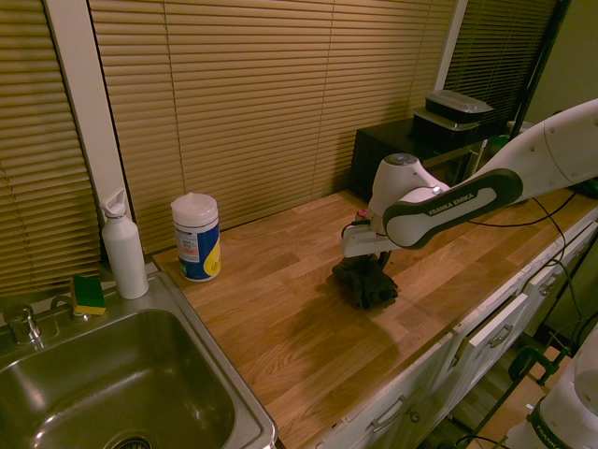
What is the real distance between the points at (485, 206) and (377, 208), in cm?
25.7
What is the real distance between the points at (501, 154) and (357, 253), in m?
0.396
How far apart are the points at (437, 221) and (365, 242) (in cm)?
24.8
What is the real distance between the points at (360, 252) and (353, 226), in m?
0.076
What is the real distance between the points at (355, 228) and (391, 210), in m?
0.163
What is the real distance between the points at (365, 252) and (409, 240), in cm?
21.5
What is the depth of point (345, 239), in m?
0.875
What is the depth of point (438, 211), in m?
0.643
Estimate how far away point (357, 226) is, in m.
0.860
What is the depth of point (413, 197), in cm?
71.8
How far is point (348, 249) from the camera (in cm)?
87.8
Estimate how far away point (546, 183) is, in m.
0.563
